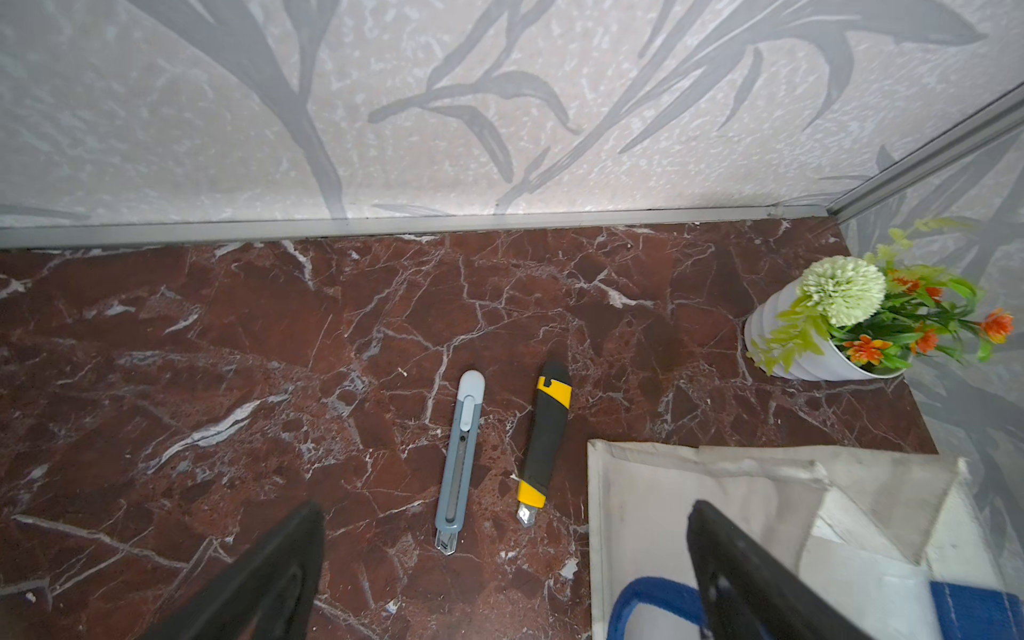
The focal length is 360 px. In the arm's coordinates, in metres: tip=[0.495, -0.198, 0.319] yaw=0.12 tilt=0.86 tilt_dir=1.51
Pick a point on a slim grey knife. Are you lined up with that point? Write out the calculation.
Slim grey knife: pixel (461, 458)
Going straight down, the gripper lands at: (450, 483)
Gap right in the image ≈ 0.011 m
Gap up in the image ≈ 0.021 m
Image right, in the arm's axes = (cos(yaw), sin(yaw)) = (cos(0.12), sin(0.12)) = (0.993, 0.120)
Image up, in the arm's axes = (-sin(yaw), cos(yaw)) = (-0.120, 0.993)
Move = gap right × image right + gap up × image up = 0.011 × (0.993, 0.120) + 0.021 × (-0.120, 0.993) = (0.008, 0.022) m
Target = tip + move = (0.495, -0.198) + (0.008, 0.022) = (0.503, -0.176) m
Length of the move = √(0.008² + 0.022²) = 0.023 m
Lined up (within 0.02 m)? 0.023 ≥ 0.02, so no
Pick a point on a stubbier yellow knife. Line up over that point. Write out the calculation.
Stubbier yellow knife: pixel (545, 437)
Going straight down, the gripper lands at: (450, 483)
Gap right in the image ≈ 0.098 m
Gap up in the image ≈ 0.042 m
Image right, in the arm's axes = (cos(yaw), sin(yaw)) = (cos(0.12), sin(0.12)) = (0.993, 0.120)
Image up, in the arm's axes = (-sin(yaw), cos(yaw)) = (-0.120, 0.993)
Move = gap right × image right + gap up × image up = 0.098 × (0.993, 0.120) + 0.042 × (-0.120, 0.993) = (0.092, 0.053) m
Target = tip + move = (0.495, -0.198) + (0.092, 0.053) = (0.587, -0.145) m
Length of the move = √(0.092² + 0.053²) = 0.106 m
Lined up to begin with (within 0.02 m)? 0.106 ≥ 0.02, so no
